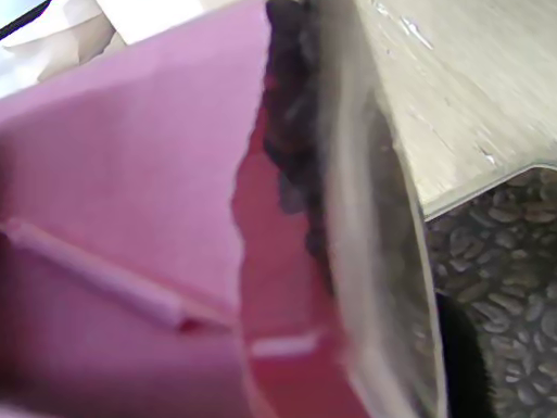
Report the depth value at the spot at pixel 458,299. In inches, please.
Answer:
Close to 8.7 inches.
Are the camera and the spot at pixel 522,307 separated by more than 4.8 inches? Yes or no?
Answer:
Yes
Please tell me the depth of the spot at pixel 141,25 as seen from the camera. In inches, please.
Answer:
It's 41.5 inches away.
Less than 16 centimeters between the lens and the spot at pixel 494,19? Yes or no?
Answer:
No
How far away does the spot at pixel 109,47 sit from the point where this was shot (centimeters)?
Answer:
About 105.6 centimeters.
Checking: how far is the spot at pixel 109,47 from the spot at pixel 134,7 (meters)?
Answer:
They're about 0.081 meters apart.
